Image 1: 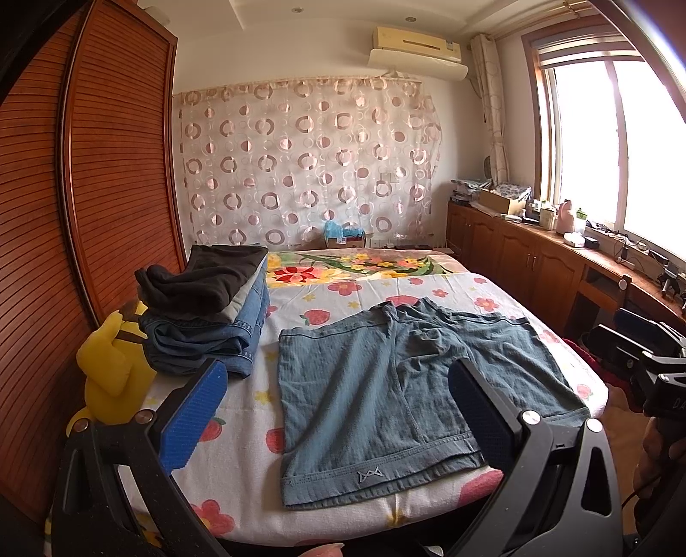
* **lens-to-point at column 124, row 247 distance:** 77.8 cm
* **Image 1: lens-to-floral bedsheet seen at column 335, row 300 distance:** 52.6 cm
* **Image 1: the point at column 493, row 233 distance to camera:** 170.0 cm
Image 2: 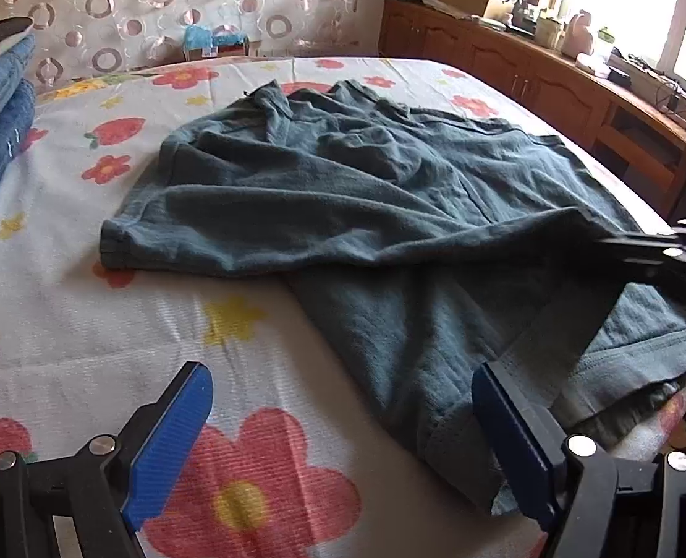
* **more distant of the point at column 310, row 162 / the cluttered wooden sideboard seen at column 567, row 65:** The cluttered wooden sideboard seen at column 567, row 65
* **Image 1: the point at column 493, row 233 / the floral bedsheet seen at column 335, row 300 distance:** 171.2 cm
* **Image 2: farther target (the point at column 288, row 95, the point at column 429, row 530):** The point at column 288, row 95
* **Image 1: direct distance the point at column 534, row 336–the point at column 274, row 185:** 211.6 cm
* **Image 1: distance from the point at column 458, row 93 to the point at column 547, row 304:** 201.5 cm
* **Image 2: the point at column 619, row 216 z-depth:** 25.3 cm
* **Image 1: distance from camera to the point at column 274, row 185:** 205.0 cm
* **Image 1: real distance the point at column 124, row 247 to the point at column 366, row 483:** 108.2 cm
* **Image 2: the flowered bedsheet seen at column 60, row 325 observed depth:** 13.9 cm
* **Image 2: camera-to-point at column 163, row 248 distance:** 16.5 cm
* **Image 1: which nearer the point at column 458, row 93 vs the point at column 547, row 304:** The point at column 547, row 304
